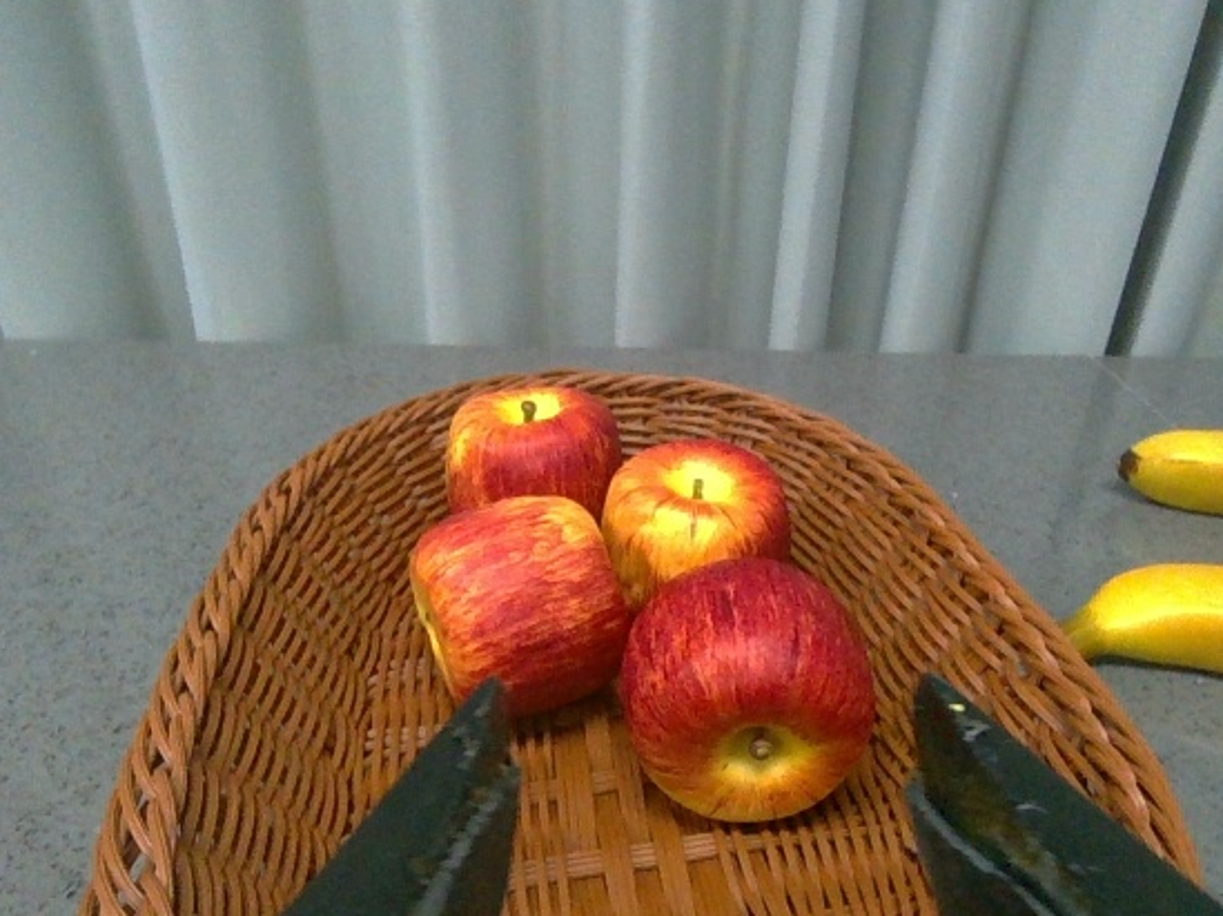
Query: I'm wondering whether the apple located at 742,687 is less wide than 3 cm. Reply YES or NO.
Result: NO
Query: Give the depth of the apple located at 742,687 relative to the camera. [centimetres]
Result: 22.0 cm or so.
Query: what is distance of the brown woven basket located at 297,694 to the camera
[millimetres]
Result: About 268 mm from the camera.
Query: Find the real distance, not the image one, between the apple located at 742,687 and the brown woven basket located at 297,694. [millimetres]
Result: It's about 136 mm.
